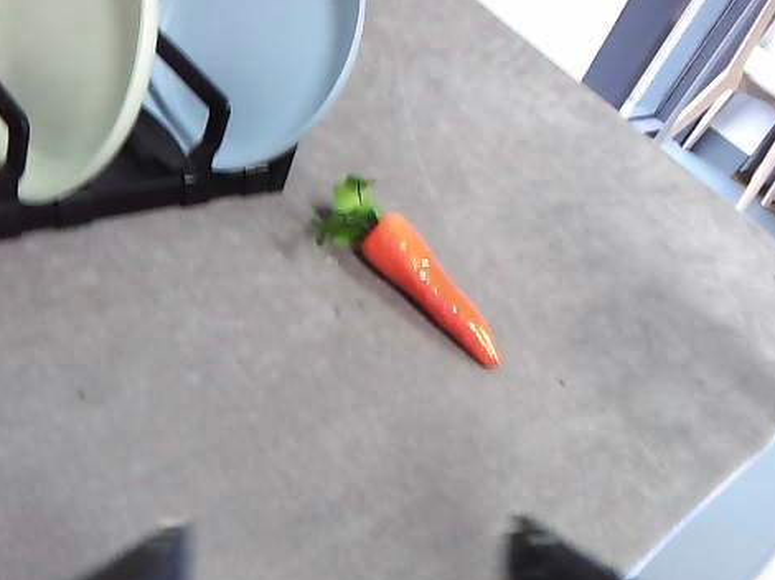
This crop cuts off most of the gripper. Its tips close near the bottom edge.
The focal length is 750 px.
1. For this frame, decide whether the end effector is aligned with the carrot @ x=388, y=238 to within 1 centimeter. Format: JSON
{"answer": false}
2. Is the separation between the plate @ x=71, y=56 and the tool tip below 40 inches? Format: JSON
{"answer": true}
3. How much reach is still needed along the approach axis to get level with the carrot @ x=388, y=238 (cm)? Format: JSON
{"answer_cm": 44.8}
